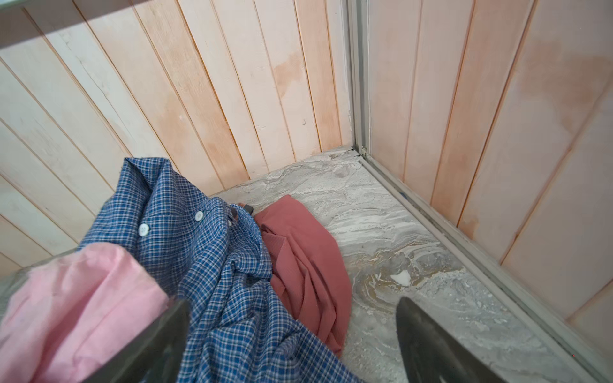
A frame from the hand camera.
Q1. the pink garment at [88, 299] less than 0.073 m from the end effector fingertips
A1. No

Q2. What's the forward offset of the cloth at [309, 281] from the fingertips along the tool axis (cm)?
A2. ~11.2 cm

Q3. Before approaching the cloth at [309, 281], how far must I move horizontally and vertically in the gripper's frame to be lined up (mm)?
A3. Right 20 mm and down 113 mm

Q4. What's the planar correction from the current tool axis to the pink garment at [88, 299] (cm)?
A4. Left 16.1 cm and down 6.3 cm

